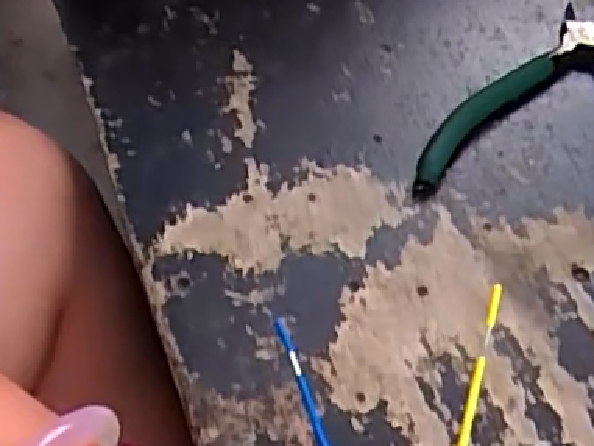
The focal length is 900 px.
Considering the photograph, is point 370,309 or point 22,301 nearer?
point 370,309

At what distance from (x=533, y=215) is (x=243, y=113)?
0.473 ft

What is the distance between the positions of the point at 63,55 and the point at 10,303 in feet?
3.253

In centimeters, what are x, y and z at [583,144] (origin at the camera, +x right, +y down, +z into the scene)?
(13.5, -3.7, 41.5)

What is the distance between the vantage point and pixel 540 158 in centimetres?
40.9

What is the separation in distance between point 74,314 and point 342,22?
20.0cm

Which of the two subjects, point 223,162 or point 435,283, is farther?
point 223,162

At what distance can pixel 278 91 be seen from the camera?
1.454ft

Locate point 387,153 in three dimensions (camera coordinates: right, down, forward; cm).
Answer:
(4.2, -3.2, 41.7)

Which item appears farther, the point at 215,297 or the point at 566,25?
the point at 566,25

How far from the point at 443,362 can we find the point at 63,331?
0.183 metres

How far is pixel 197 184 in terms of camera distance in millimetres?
406

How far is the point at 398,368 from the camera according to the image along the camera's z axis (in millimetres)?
343

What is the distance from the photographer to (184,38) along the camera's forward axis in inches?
18.47

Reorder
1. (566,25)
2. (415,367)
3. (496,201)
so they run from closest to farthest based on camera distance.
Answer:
1. (415,367)
2. (496,201)
3. (566,25)

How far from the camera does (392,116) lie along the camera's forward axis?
42.8cm

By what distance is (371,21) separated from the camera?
473mm

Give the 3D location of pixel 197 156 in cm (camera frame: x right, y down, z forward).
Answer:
(-4.6, -3.1, 41.9)

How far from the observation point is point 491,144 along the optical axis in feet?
1.365

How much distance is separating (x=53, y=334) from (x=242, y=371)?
12.4cm

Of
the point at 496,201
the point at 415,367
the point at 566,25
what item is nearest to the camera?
the point at 415,367

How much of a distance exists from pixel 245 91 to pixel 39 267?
0.417 feet

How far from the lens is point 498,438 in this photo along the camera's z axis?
12.77 inches
